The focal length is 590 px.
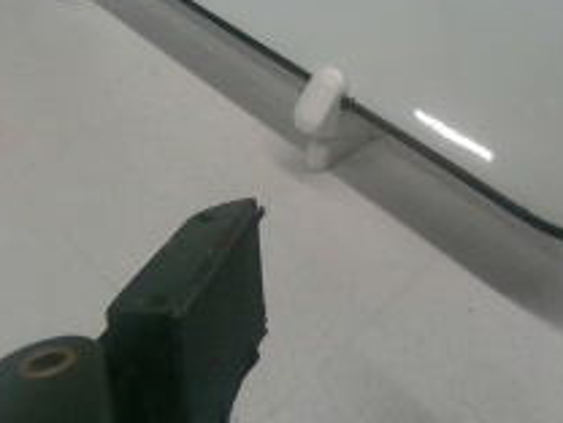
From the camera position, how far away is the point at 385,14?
0.183 m

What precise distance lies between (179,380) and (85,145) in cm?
17.6

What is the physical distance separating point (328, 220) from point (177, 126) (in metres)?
0.075

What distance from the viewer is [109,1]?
29.8cm

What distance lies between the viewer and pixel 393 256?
0.184 m

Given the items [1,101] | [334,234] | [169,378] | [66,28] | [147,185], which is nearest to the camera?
[169,378]

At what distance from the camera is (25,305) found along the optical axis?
187mm

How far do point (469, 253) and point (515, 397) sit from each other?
4.8 cm

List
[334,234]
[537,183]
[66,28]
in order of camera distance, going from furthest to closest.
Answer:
[66,28], [334,234], [537,183]

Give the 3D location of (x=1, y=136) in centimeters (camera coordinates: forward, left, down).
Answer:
(23.8, 10.1, -2.8)

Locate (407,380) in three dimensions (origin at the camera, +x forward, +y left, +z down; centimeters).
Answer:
(15.7, -3.4, 4.6)

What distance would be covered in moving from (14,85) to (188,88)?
0.069 m

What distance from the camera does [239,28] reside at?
0.224 m

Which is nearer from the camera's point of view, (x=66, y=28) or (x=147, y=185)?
(x=147, y=185)

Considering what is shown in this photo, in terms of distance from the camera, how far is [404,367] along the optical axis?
0.160 meters

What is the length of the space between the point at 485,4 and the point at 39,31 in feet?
0.674

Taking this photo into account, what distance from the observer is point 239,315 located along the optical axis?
8.9 cm

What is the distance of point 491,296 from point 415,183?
51 mm

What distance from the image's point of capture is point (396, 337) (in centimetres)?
16.5

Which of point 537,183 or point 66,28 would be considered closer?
point 537,183

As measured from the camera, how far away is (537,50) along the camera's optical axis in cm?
15.3

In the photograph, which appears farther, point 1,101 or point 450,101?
point 1,101

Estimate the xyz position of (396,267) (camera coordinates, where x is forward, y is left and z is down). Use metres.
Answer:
(0.182, -0.036, 0.017)
